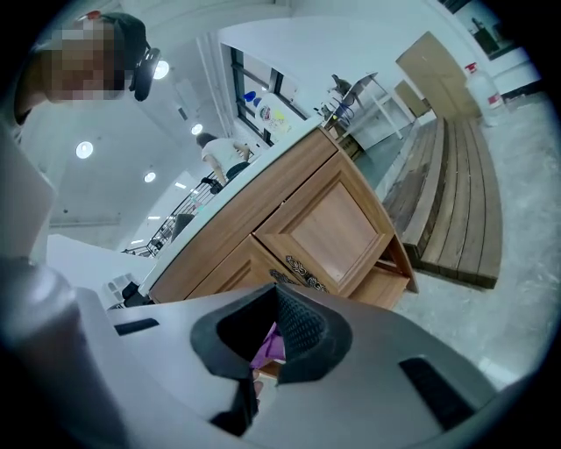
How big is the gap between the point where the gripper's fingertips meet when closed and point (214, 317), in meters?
0.06

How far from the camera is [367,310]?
6.1 centimetres

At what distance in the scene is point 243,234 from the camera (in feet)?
0.81

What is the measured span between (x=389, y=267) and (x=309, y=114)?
139.35 inches

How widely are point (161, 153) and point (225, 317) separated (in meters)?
6.01

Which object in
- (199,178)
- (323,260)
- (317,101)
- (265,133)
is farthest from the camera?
(199,178)

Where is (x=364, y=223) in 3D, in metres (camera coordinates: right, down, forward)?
(0.215, 0.007, 0.297)

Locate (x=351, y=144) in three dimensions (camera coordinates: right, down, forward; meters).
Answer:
(1.256, -1.316, 1.933)

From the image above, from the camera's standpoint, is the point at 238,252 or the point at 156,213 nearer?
the point at 238,252

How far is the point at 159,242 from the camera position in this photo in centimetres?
467.8

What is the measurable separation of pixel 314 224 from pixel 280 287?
199mm

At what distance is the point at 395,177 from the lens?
2.577 feet

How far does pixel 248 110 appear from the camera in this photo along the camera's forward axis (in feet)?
13.24

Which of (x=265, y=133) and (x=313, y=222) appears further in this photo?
(x=265, y=133)

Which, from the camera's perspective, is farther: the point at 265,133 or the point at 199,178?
the point at 199,178

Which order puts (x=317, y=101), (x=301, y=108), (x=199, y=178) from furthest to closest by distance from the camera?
(x=199, y=178), (x=301, y=108), (x=317, y=101)

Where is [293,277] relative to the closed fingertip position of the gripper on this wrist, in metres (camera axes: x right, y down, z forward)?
(0.038, 0.065, 0.154)

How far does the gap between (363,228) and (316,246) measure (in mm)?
137

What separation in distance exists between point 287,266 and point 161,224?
266.06 inches

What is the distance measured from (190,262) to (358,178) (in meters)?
0.42

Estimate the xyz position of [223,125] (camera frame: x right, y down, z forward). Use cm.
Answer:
(-233.0, -407.5, 475.9)

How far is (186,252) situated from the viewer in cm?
22.9

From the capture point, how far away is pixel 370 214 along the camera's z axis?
11.61 inches

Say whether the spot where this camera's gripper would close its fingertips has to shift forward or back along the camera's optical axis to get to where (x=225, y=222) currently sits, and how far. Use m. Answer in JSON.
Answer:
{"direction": "forward", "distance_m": 0.135}

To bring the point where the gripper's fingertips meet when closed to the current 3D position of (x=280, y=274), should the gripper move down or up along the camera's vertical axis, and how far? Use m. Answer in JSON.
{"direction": "down", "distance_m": 0.057}

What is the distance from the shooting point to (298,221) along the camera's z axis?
268mm

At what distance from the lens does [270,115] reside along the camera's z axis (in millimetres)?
297
